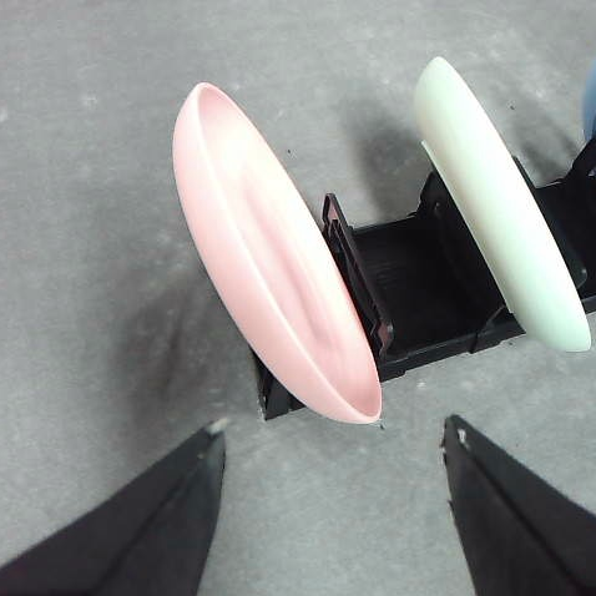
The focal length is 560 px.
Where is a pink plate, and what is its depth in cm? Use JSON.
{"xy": [286, 324], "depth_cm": 22.1}
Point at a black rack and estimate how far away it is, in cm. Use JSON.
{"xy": [428, 299], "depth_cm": 42.3}
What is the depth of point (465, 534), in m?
0.107
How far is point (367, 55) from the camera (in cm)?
54.5
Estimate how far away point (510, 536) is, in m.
0.086
